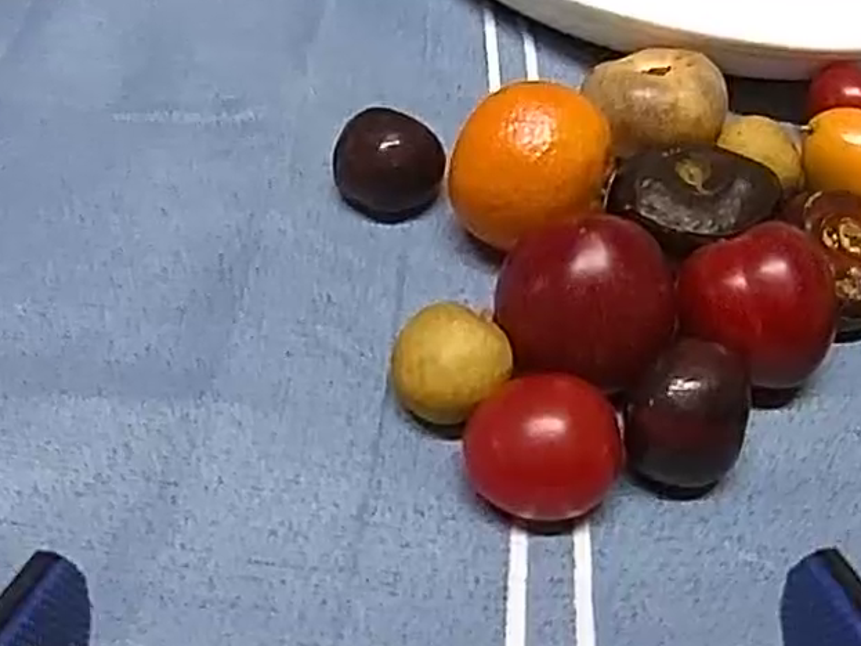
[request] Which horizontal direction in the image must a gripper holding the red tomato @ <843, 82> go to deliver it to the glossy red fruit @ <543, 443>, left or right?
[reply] left
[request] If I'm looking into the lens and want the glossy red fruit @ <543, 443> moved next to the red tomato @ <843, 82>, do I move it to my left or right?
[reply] left
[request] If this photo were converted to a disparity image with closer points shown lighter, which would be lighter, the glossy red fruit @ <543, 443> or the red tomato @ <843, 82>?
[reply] the glossy red fruit
